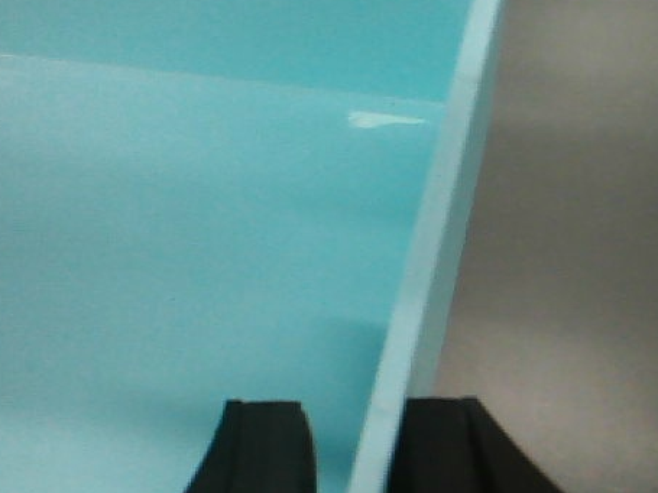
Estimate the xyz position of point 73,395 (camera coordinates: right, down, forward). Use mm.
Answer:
(-74, 43, 210)

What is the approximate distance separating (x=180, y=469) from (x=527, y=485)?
14.5 cm

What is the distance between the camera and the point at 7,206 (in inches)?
8.86

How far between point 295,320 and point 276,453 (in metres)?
0.12

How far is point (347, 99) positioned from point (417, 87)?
22 mm

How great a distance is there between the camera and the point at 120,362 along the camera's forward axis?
0.21 metres

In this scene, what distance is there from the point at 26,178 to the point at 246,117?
7.0 centimetres

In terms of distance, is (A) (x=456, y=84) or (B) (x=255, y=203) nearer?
(A) (x=456, y=84)

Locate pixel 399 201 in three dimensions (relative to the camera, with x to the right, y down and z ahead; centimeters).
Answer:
(2.2, -1.4, 22.1)

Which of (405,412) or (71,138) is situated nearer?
(405,412)

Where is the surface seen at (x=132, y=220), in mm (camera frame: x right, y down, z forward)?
(-58, -8, 214)

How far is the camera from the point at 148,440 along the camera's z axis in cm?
20.9

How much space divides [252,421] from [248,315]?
10.7 cm

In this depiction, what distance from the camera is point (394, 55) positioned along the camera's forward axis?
0.730ft

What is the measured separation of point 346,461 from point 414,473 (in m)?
0.14

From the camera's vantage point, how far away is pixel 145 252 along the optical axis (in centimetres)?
20.9

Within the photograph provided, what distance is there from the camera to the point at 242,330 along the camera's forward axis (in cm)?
21.0

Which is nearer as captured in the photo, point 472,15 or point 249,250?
point 472,15

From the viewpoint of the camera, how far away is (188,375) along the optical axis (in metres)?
0.21

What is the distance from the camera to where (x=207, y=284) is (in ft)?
0.68

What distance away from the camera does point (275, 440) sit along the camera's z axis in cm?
9.9
